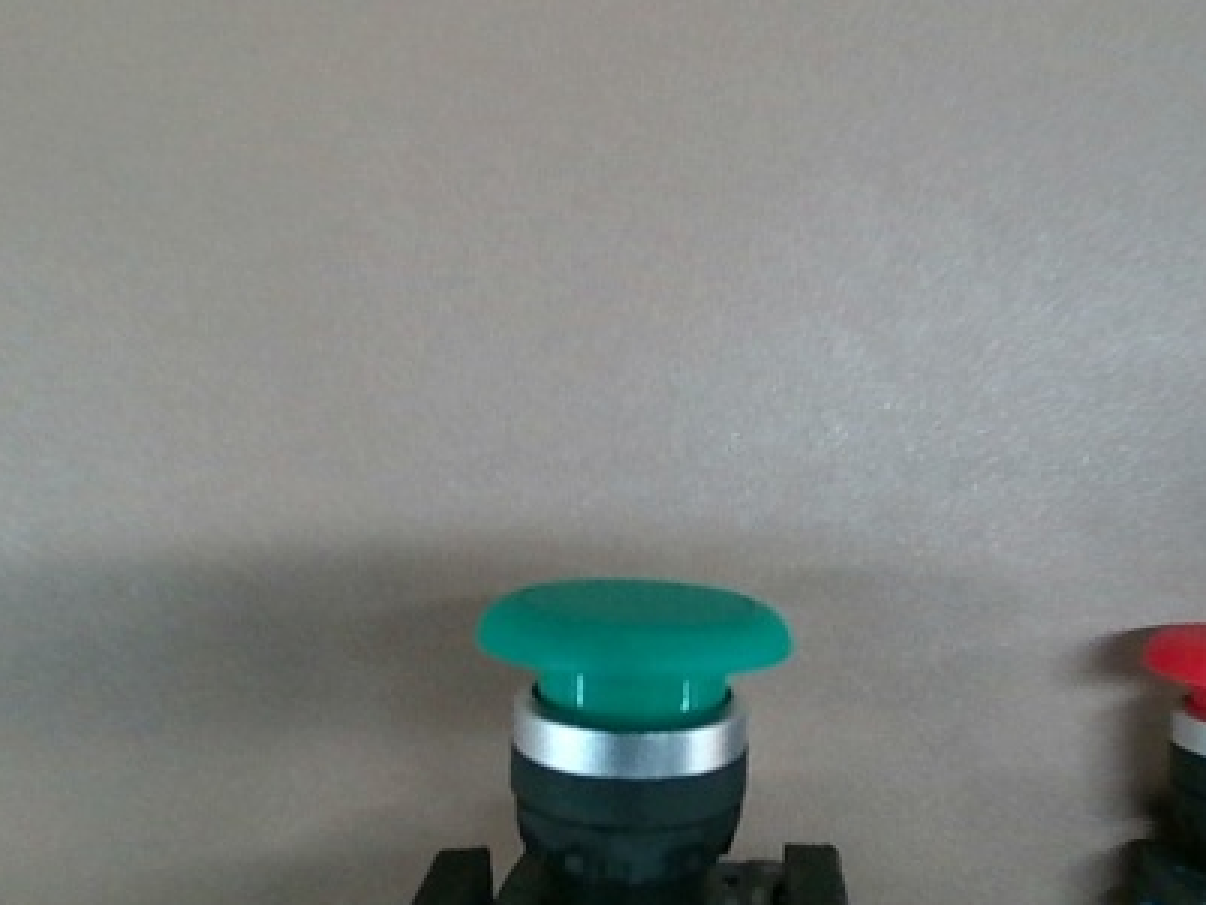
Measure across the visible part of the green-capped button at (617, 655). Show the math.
Real size ≈ 3.5 cm
Endpoints: (497, 655), (786, 655)
Size in pixels = 786 - 497 = 289 px
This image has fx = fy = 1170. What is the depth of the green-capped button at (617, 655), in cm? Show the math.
Depth = focal length · real size / size in pixels = 1170 · 3.5 / 289 = 14.2 cm
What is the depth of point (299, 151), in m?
0.200
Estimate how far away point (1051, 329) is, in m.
0.201
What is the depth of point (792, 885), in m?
0.146
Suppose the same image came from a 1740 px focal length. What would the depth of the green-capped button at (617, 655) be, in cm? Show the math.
Depth = focal length · real size / size in pixels = 1740 · 3.5 / 289 = 21.1 cm
